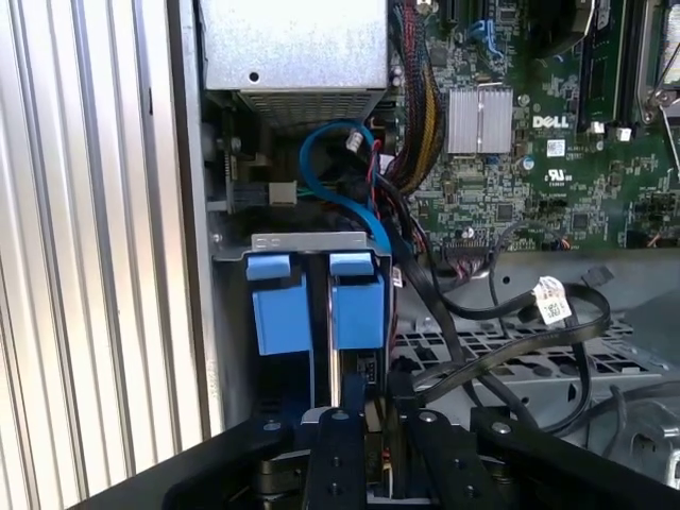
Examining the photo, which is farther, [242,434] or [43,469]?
[43,469]

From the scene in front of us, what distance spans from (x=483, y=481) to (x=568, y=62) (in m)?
0.302

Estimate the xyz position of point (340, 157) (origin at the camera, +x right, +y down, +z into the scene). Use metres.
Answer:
(0.000, -0.056, 0.230)

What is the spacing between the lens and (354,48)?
0.466 feet

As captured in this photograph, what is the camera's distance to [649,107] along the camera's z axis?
0.293 metres

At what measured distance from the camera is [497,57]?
282 mm

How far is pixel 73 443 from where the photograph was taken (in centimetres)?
33.8

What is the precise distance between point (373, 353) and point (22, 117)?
0.300 metres

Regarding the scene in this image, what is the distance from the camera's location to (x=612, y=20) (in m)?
0.263

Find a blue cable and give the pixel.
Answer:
(366, 216)

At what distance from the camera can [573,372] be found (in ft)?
0.817

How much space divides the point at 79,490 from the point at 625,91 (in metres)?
0.518

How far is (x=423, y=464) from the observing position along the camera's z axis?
0.091 m

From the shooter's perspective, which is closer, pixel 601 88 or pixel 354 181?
pixel 354 181

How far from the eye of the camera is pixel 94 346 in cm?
32.6

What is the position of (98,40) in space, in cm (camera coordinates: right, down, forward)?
(-16.9, -15.3, 28.9)

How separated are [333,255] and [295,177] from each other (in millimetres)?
79

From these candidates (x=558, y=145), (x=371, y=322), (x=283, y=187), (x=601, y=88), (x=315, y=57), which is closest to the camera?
(x=315, y=57)
